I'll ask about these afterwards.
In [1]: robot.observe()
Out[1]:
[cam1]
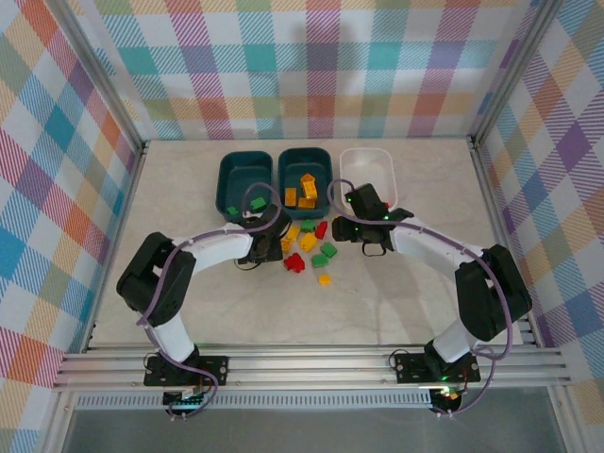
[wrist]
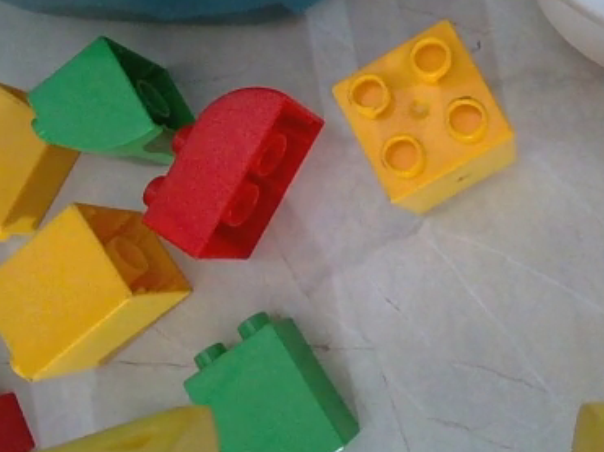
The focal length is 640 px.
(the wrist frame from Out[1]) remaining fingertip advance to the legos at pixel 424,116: 7.0 cm
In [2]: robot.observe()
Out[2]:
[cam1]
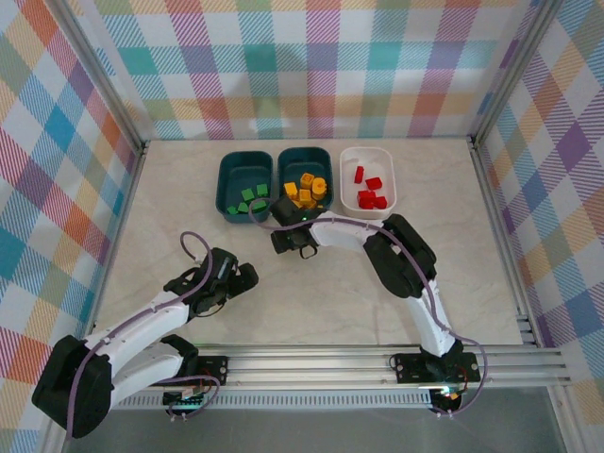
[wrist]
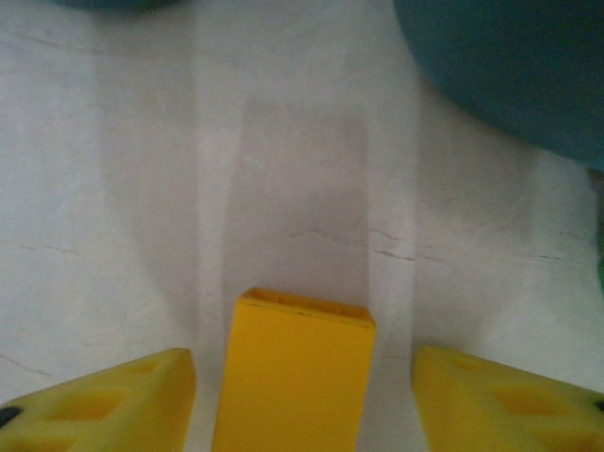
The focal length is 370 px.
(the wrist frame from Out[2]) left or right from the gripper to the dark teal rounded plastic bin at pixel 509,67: right
